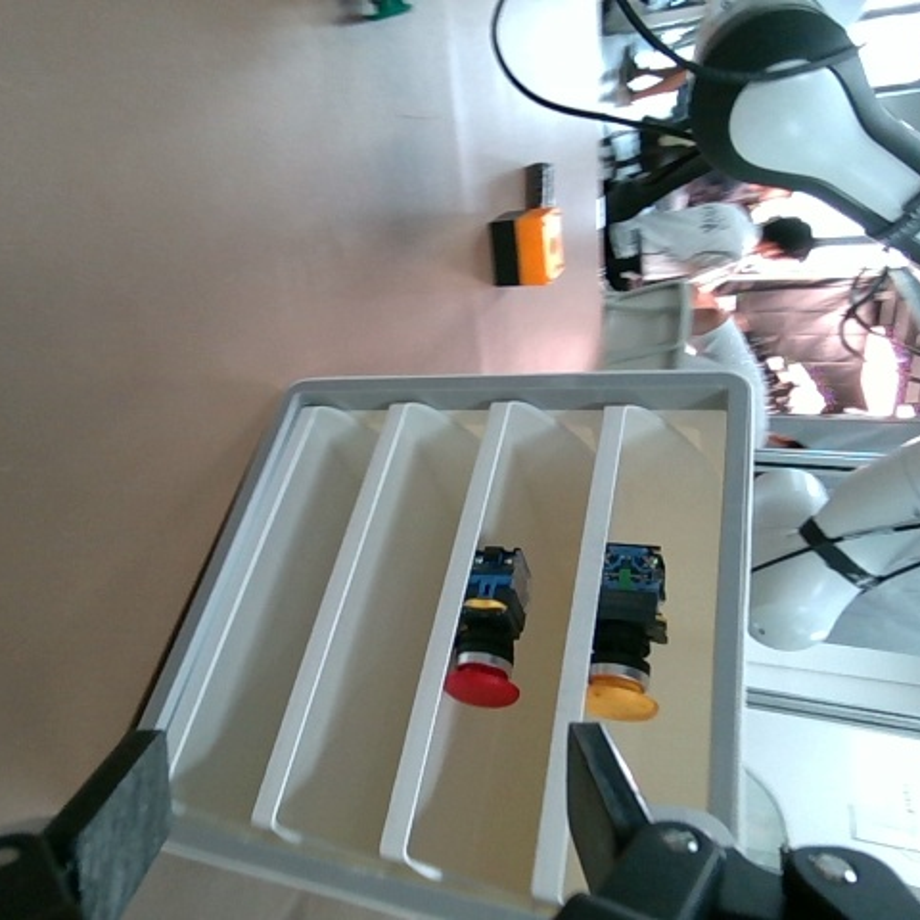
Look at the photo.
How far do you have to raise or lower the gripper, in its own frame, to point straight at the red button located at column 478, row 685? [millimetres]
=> down 60 millimetres
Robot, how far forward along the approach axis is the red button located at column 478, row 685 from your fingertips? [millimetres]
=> 192 millimetres
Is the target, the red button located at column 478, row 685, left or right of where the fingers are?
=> right
